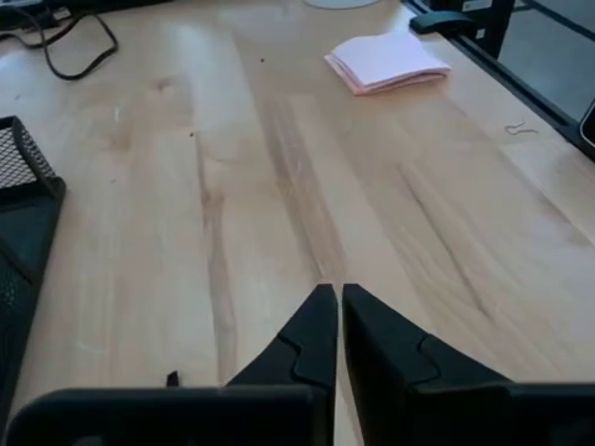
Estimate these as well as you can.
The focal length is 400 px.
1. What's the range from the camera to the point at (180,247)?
21.7 centimetres
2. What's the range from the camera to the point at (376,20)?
41.2 centimetres
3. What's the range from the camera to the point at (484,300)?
18.2 centimetres
